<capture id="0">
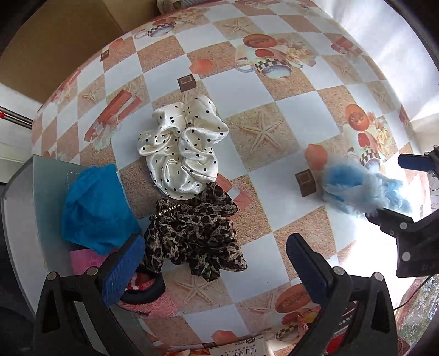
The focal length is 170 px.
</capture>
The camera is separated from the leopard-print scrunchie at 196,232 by 5.5 in.
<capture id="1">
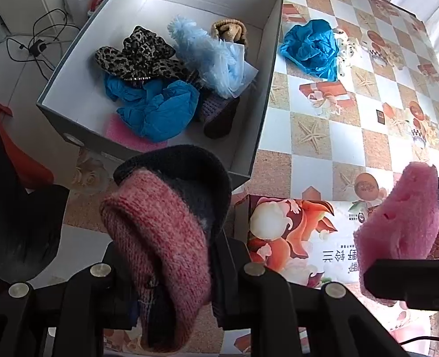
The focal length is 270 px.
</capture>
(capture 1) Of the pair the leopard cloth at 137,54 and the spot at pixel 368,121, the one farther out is the spot at pixel 368,121.
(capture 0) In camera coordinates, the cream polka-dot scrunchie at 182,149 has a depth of 5.5 in.
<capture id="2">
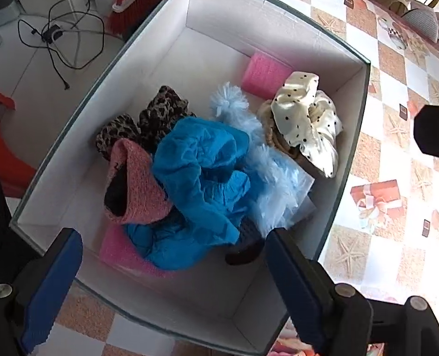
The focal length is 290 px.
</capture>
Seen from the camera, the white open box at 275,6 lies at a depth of 9.4 in.
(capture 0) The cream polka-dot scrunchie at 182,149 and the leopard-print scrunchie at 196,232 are 2.8 in apart.
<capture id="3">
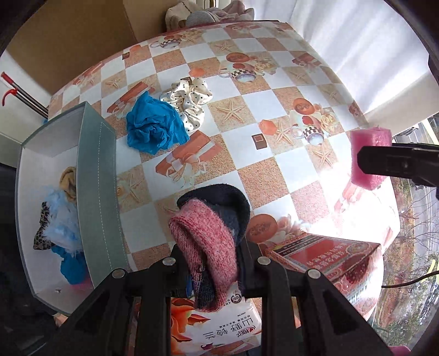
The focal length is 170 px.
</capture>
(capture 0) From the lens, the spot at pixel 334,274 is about 2.3 in away.
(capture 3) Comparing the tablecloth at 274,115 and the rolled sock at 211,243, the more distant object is the tablecloth.
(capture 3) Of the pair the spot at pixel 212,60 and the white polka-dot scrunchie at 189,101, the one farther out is the spot at pixel 212,60.
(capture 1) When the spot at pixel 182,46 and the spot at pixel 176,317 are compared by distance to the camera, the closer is the spot at pixel 176,317.
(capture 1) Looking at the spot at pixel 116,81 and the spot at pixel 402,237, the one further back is the spot at pixel 116,81.
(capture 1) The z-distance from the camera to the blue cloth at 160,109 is 10.2 in.
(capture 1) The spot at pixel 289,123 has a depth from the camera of 14.2 in.
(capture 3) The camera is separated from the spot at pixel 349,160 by 10.1 in.
